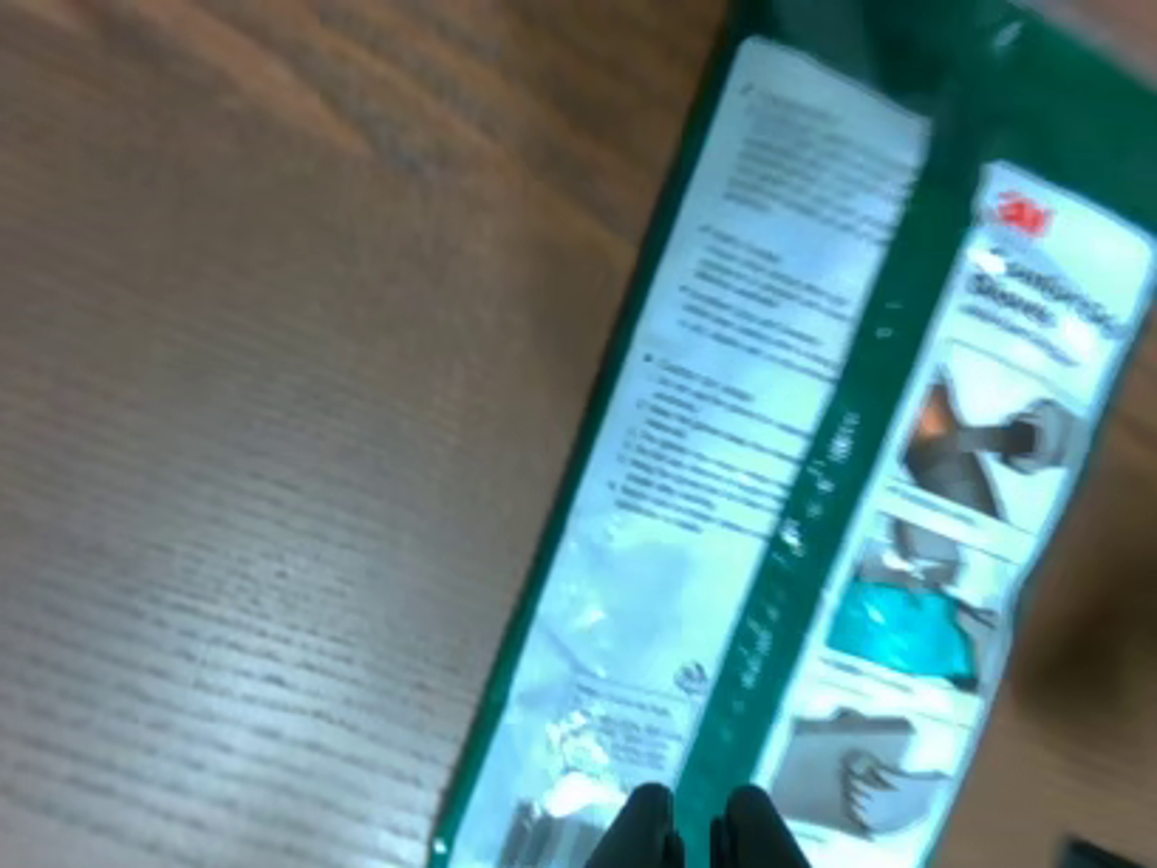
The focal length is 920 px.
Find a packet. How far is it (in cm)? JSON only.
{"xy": [923, 202], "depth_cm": 23.0}
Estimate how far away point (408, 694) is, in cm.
23.3
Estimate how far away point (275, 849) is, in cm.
23.3
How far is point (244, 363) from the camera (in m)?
0.213
